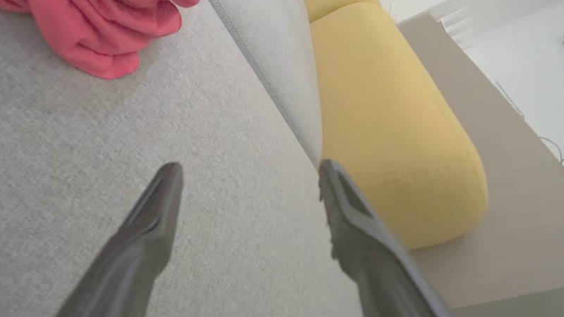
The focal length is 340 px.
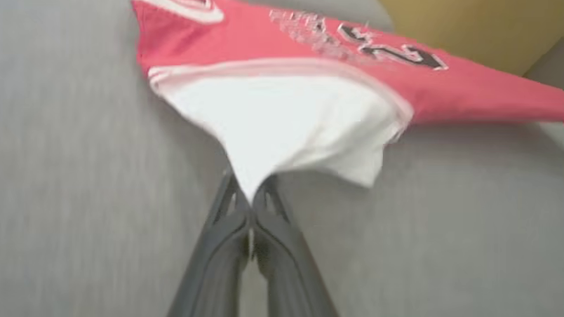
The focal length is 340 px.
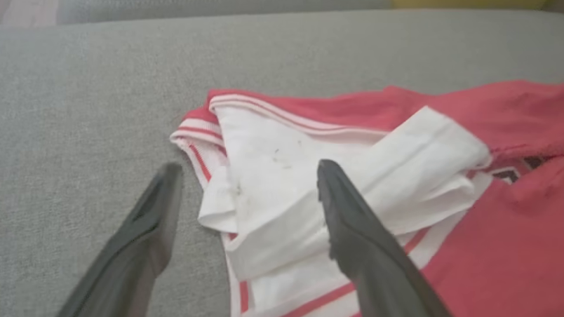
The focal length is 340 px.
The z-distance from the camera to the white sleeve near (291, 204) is 0.158m.
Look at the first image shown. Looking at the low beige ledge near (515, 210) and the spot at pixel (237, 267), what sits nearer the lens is the spot at pixel (237, 267).
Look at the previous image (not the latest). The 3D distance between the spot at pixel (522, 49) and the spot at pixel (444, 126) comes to 0.571m.
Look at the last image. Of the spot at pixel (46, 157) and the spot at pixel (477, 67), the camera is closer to the spot at pixel (46, 157).
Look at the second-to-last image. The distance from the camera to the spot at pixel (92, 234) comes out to 0.125m.
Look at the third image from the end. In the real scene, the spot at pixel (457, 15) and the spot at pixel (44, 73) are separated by 2.152m, point to point.
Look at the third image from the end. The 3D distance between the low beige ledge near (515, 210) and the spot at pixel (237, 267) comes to 0.962m.
